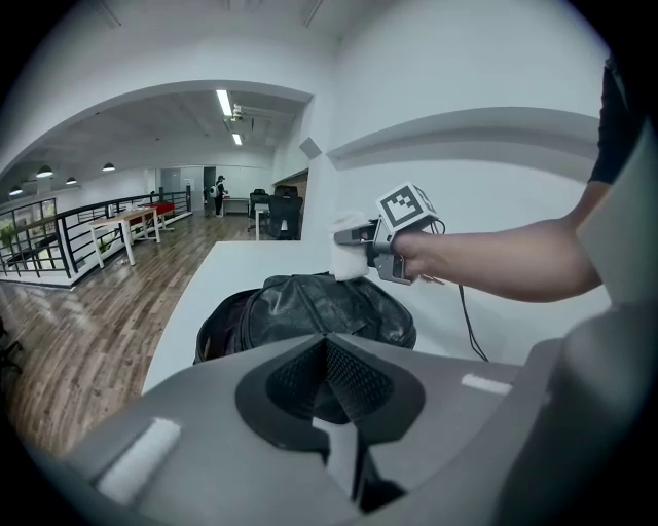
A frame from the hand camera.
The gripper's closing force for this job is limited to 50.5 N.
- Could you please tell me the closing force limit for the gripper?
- 50.5 N
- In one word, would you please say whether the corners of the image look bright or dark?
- Dark
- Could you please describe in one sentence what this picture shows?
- A fisheye view from a gripper shows a black leather-like bag on a white table, with a person's arm reaching in holding another gripper device around a white object, and an open office with a wooden floor behind.
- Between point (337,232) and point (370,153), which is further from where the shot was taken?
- point (370,153)
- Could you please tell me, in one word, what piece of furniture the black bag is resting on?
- Table
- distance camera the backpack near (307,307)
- 27.7 cm
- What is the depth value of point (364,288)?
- 32.9 cm
